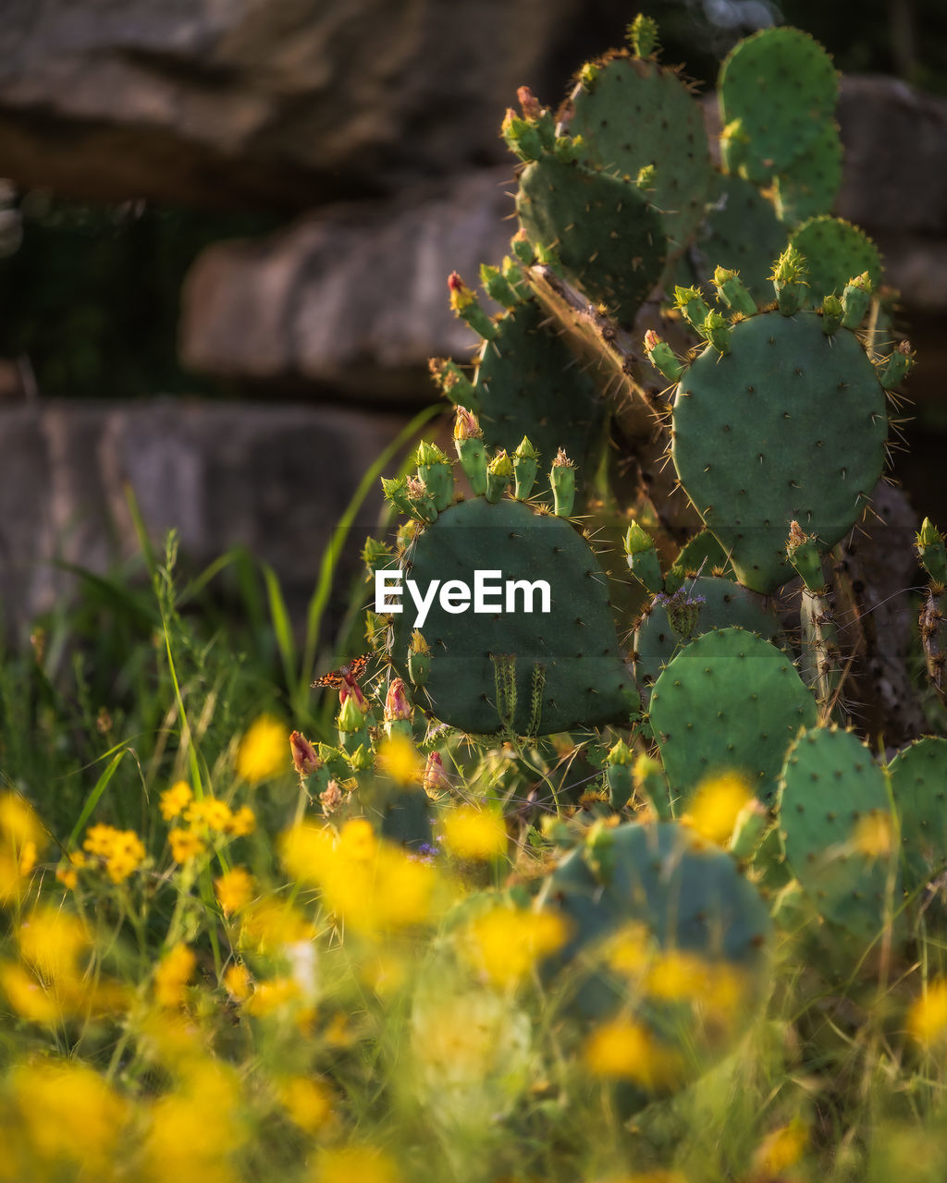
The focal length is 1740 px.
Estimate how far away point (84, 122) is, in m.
2.784
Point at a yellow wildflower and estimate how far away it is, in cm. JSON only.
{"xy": [68, 1119], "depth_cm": 86.8}
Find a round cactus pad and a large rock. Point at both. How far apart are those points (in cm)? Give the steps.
Round cactus pad: at (778, 439), depth ≈ 128.8 cm
Large rock: at (348, 290), depth ≈ 282.9 cm
Offset across the image ≈ 57.0 cm
Depth offset = 282.9 − 128.8 = 154.1 cm
Straight-line distance = √(offset across the image² + depth offset²) = √(57.0² + 154.1²) = 164.3 cm
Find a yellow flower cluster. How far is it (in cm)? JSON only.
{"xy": [362, 875], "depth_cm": 101.3}
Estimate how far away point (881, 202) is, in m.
2.502
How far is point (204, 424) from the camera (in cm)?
287.9
